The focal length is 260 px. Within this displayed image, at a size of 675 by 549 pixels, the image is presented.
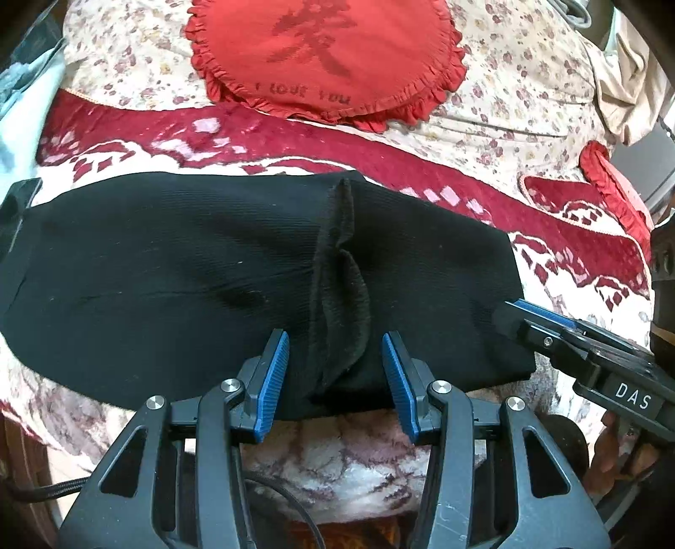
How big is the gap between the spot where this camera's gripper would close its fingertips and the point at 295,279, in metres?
0.04

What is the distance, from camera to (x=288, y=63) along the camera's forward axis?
247mm

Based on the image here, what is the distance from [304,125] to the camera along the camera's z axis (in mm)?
255

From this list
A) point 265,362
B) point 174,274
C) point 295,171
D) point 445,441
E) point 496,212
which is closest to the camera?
point 445,441

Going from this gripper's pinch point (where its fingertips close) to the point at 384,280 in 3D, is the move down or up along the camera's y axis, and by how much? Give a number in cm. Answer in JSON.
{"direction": "up", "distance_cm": 3.3}

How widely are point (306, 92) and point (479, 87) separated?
0.35 m

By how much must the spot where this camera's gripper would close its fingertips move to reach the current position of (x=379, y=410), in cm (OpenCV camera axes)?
(2.7, 4.7, 1.2)

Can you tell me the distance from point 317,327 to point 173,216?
0.10 m

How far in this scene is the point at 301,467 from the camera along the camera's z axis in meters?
0.12

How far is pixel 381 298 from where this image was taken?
0.424 ft

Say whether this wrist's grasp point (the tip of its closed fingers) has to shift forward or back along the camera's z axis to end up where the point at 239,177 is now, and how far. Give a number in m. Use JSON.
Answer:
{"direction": "forward", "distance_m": 0.023}

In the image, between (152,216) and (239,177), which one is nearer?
(152,216)

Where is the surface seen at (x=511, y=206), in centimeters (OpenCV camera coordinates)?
(24.6, -9.7, 29.2)

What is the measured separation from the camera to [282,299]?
12.7 centimetres

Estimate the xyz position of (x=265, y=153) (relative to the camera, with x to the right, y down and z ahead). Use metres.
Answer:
(-0.061, -0.109, 0.206)

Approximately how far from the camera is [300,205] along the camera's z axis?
148 millimetres

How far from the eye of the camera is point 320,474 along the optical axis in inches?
4.91

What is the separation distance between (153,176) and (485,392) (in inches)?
11.00

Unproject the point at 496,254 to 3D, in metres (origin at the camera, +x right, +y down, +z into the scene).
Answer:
(0.122, -0.016, 0.168)

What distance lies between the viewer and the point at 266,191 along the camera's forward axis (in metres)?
0.15

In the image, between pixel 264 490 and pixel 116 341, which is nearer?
pixel 116 341

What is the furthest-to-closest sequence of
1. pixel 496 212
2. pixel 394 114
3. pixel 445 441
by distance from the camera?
1. pixel 394 114
2. pixel 496 212
3. pixel 445 441

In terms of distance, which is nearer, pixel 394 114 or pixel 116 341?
pixel 116 341

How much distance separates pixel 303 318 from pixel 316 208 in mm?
65

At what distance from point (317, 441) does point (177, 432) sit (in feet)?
0.29

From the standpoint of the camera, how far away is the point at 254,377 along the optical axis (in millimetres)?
83

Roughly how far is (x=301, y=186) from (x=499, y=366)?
173 millimetres
